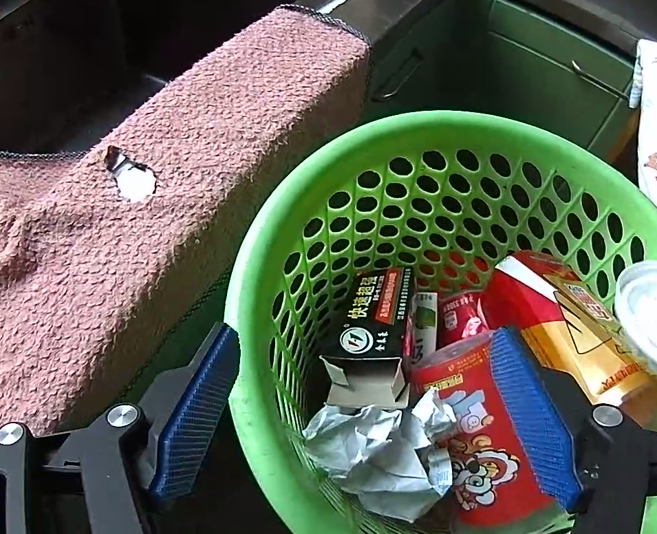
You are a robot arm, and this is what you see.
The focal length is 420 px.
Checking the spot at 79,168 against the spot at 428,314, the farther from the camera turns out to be the spot at 428,314.
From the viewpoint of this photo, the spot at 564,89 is 0.574 m away.
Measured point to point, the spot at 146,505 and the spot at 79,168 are 0.220 m apart.
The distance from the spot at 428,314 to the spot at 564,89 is 0.524 m.
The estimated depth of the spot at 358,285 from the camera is 0.294 m.
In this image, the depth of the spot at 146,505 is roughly 0.062 m.
